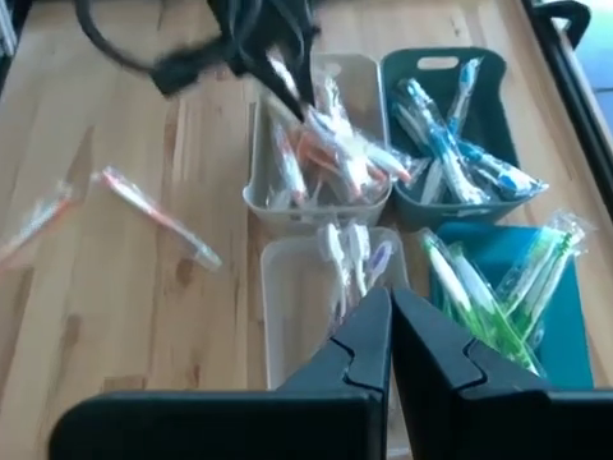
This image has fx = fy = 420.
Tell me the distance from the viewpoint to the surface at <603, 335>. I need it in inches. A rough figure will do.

About 15 inches.

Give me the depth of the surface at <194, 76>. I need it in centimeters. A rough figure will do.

About 31 centimeters.

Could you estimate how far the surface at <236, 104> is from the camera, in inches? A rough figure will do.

About 21 inches.

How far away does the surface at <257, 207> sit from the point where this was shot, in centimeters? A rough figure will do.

About 38 centimeters.

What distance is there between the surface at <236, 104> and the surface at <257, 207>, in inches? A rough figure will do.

About 9 inches.

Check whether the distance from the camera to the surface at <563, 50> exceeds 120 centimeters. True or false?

False.

